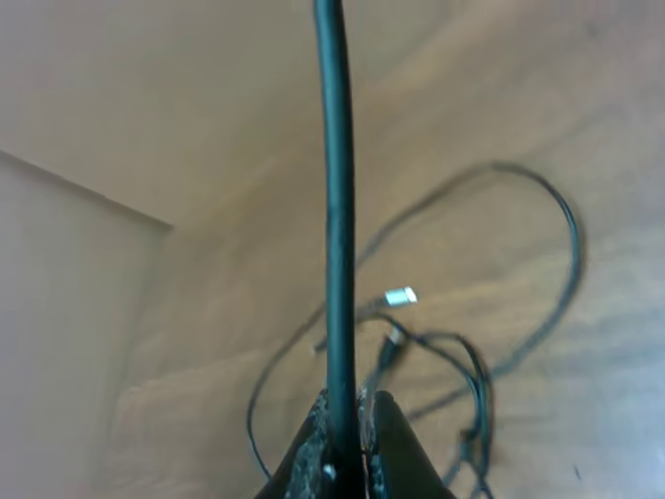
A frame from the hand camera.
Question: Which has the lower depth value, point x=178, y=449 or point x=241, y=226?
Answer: point x=178, y=449

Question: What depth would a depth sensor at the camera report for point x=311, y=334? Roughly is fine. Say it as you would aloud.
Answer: five hundred forty-four millimetres

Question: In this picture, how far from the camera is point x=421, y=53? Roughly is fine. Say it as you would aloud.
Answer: five hundred eighty millimetres

